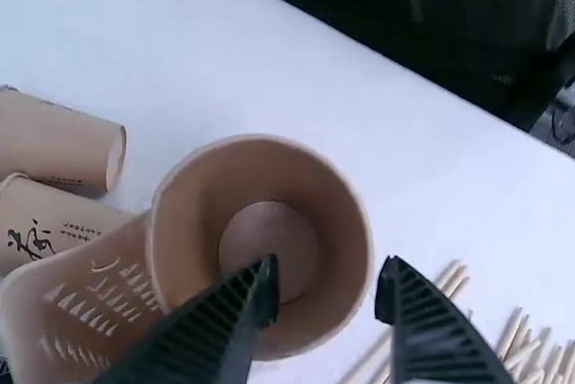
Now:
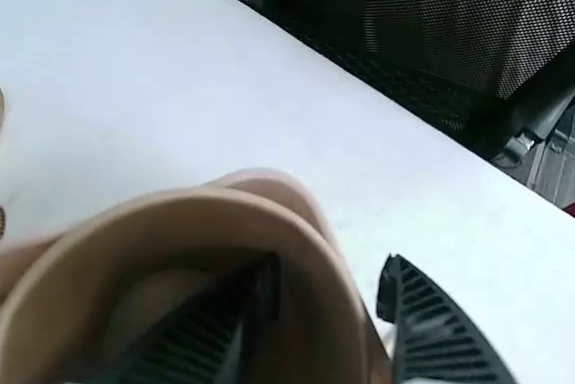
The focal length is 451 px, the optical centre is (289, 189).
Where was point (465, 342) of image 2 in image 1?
on the gripper
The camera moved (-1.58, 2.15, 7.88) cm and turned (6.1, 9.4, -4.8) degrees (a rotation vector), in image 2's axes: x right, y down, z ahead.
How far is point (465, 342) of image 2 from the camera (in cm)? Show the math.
Match in image 1: it moves with the camera, so can't triangulate
Depth ≈ 9.4 cm
